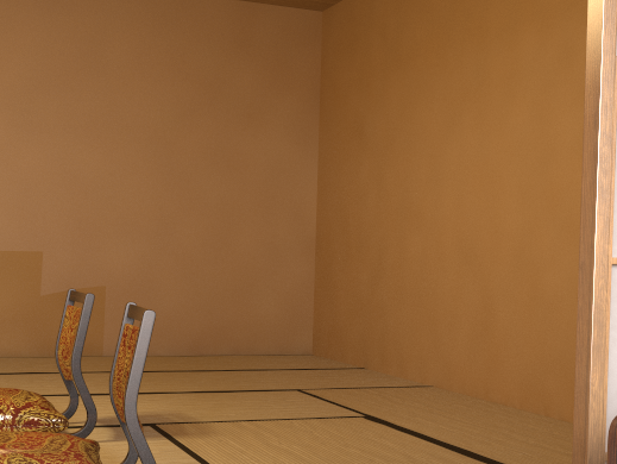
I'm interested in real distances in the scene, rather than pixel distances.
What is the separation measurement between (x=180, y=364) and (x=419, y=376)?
1.61 metres

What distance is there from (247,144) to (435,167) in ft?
6.49

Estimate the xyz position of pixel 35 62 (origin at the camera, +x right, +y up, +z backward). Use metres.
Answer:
(-1.77, 1.10, -7.07)

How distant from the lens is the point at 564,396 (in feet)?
15.3

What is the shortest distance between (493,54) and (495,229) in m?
0.90

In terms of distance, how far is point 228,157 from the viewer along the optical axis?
24.6 ft

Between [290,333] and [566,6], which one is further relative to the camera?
[290,333]

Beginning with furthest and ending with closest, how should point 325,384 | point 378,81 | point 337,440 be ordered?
point 378,81, point 325,384, point 337,440

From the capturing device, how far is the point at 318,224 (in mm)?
7690

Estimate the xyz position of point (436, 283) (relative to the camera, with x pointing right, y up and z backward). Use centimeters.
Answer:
(72, -29, -589)

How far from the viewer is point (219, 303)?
7469mm

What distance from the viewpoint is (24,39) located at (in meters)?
7.05

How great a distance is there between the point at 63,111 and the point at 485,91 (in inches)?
119

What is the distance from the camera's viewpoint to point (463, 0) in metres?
5.74

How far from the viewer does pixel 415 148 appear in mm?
6221

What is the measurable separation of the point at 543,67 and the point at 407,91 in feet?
4.91

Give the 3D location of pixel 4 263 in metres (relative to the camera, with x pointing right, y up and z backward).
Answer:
(-1.96, -0.21, -6.98)

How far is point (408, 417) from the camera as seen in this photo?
4683 mm

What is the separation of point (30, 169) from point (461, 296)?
3.08 meters

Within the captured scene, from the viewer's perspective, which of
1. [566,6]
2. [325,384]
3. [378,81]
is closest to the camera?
[566,6]

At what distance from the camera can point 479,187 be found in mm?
5481

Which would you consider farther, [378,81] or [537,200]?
[378,81]

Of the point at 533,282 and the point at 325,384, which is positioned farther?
the point at 325,384
